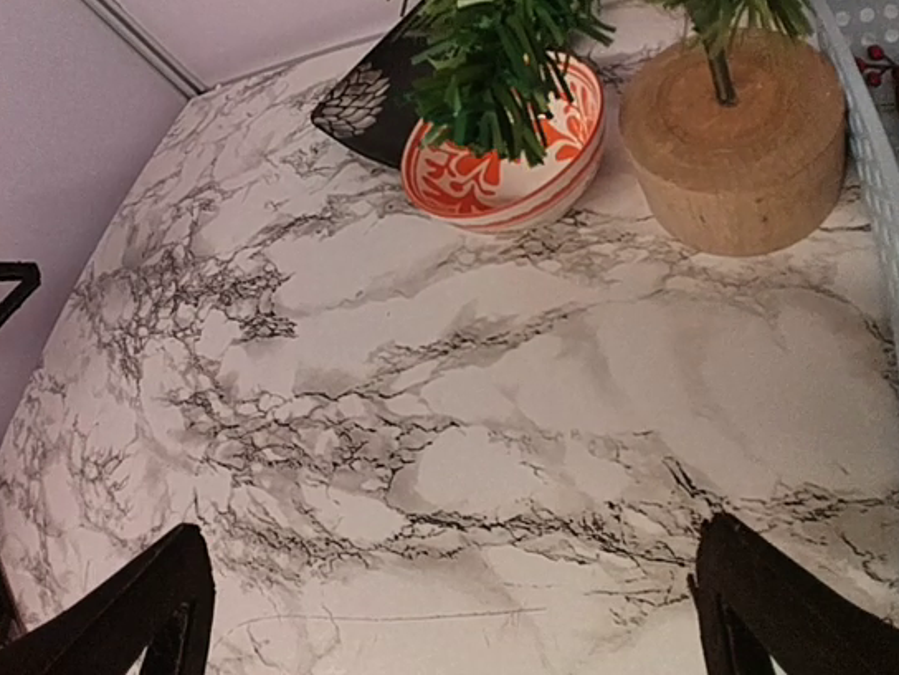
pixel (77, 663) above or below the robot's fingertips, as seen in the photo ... below
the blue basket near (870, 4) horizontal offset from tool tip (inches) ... right 10.5
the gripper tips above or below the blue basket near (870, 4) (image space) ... below
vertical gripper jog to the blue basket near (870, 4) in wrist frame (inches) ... up 4.9
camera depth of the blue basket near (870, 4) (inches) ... 10.4
